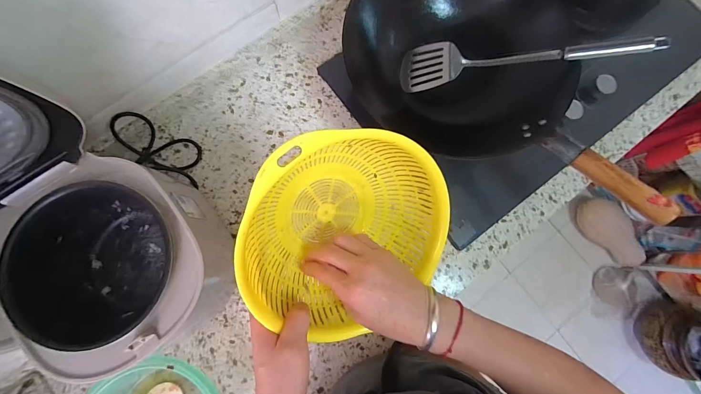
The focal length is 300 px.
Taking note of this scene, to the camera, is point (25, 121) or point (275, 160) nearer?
point (275, 160)

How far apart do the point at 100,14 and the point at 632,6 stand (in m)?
0.908

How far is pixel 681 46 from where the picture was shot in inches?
24.97

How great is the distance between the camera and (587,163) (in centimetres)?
39.7

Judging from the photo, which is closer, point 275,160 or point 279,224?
point 275,160

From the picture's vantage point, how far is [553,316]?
1.291 meters

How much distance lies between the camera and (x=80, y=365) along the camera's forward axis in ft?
1.217

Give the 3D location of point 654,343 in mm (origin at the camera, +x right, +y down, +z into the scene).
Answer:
(1162, 559, 1165)

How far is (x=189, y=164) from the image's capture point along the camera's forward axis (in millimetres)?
571

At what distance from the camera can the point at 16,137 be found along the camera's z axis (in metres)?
0.329

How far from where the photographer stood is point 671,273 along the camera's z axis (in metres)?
1.252

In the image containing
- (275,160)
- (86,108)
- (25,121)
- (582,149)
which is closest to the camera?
(275,160)

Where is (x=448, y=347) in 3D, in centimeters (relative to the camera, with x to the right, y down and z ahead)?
(9.0, 13.9, 28.0)

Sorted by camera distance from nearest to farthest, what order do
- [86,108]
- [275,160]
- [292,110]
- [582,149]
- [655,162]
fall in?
[275,160]
[582,149]
[86,108]
[292,110]
[655,162]

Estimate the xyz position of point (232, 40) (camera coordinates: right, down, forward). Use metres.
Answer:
(-0.209, -0.277, 0.540)

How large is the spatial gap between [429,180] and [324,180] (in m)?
0.115

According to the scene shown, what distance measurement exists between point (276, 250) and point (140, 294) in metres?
0.296

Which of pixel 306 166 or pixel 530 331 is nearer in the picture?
pixel 306 166

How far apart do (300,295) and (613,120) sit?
0.691m

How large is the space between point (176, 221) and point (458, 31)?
19.80 inches

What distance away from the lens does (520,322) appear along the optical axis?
49.42 inches

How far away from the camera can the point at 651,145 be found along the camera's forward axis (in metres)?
0.967

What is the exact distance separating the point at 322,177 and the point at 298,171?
3.3cm
